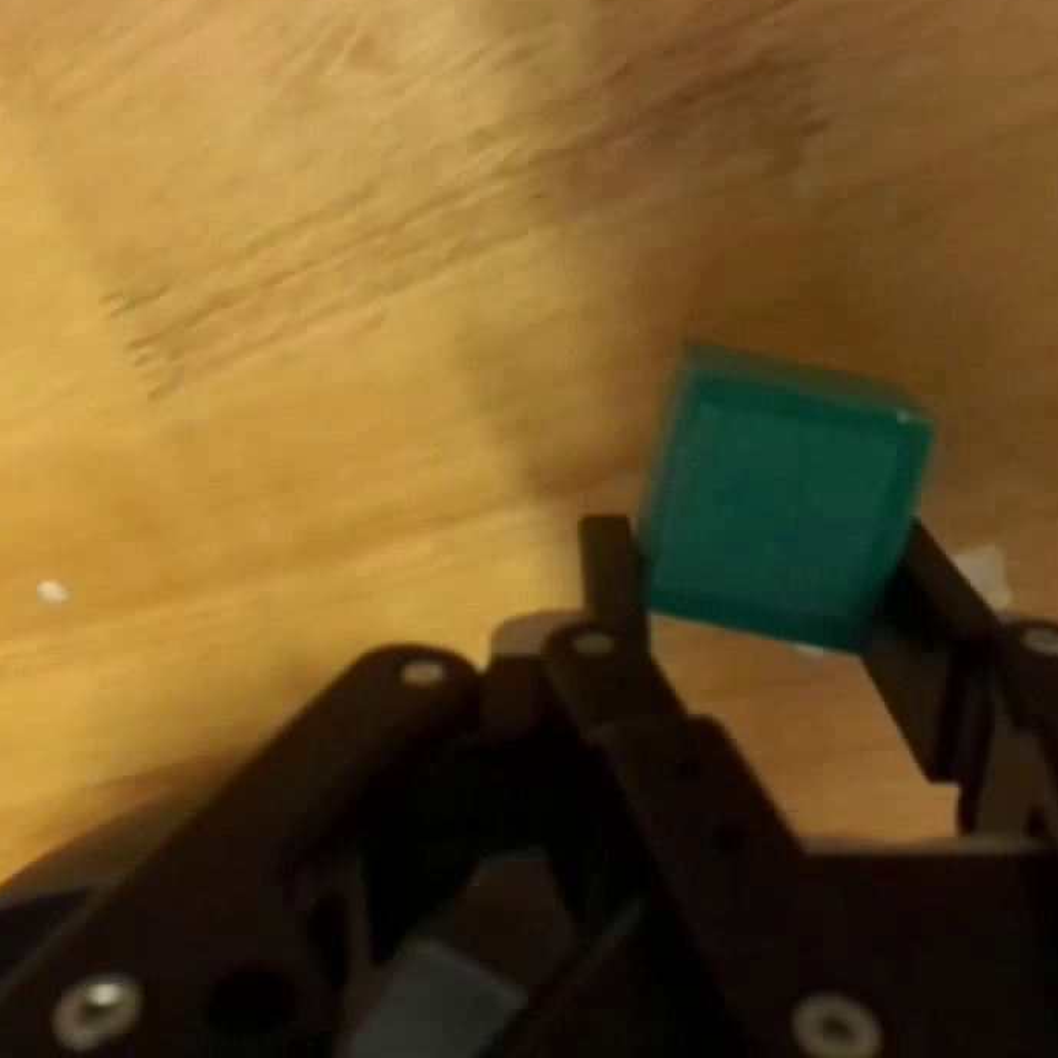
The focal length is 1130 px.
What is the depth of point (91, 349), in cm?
22.3
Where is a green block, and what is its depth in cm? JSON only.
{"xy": [794, 441], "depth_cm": 14.8}
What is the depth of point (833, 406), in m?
0.146
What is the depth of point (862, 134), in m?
0.181
